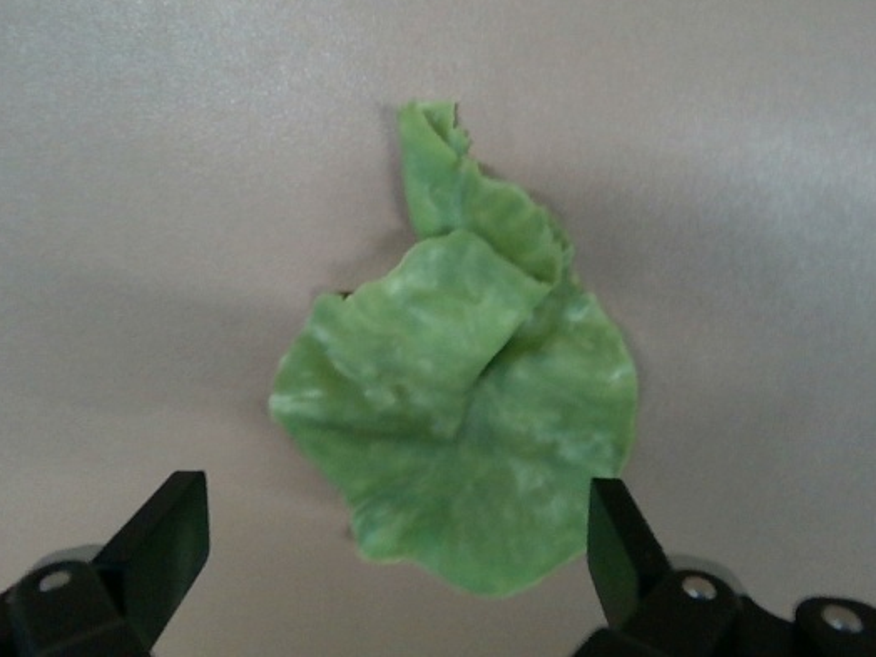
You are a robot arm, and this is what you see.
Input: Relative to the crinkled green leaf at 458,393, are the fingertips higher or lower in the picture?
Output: lower
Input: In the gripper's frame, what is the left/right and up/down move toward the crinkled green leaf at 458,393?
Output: 1.6 centimeters to the right; 2.1 centimeters up
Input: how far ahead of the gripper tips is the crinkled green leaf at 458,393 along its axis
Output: 3.1 centimeters
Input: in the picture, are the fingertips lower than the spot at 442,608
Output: no
